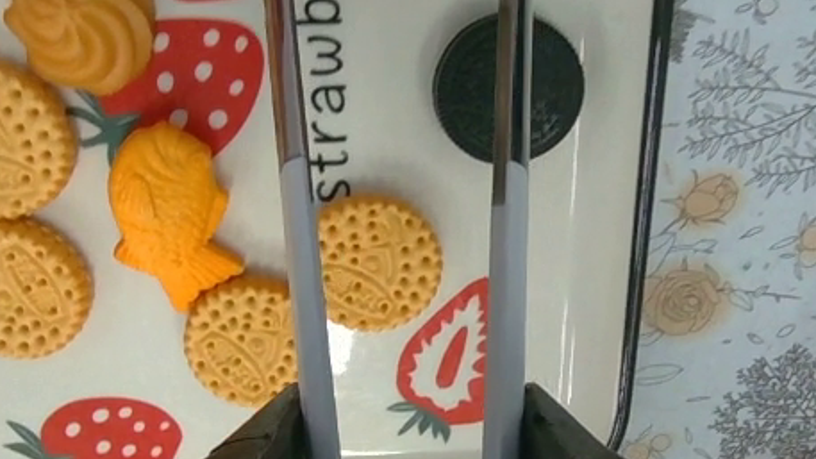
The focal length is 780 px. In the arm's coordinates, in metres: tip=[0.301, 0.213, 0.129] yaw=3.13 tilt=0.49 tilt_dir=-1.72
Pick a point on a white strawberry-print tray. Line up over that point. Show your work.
White strawberry-print tray: at (25, 443)
Where the gripper would land: (394, 229)
Error right in the image ≈ -0.138 m
Error up in the image ≈ -0.083 m
Image right, in the arm's axes = (cos(yaw), sin(yaw)) = (cos(3.13), sin(3.13)) = (-1.000, 0.012)
Image up, in the arm's axes = (-sin(yaw), cos(yaw)) = (-0.012, -1.000)
Move = error right × image right + error up × image up = -0.138 × (-1.000, 0.012) + (-0.083) × (-0.012, -1.000) = (0.139, 0.081) m
New position = tip + move = (0.301, 0.213) + (0.139, 0.081) = (0.440, 0.294) m
Distance to move = √(0.139² + 0.081²) = 0.161 m
Lined up before moving (within 0.02 m)? 0.161 ≥ 0.02, so no
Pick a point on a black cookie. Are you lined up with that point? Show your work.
Black cookie: at (466, 61)
Where the gripper would land: (394, 229)
Error right in the image ≈ 0.023 m
Error up in the image ≈ 0.052 m
Image right, in the arm's axes = (cos(yaw), sin(yaw)) = (cos(3.13), sin(3.13)) = (-1.000, 0.012)
Image up, in the arm's axes = (-sin(yaw), cos(yaw)) = (-0.012, -1.000)
Move = error right × image right + error up × image up = 0.023 × (-1.000, 0.012) + 0.052 × (-0.012, -1.000) = (-0.024, -0.052) m
New position = tip + move = (0.301, 0.213) + (-0.024, -0.052) = (0.277, 0.161) m
Distance to move = √((-0.024)² + (-0.052)²) = 0.057 m
Lined up (within 0.02 m)? 0.057 ≥ 0.02, so no
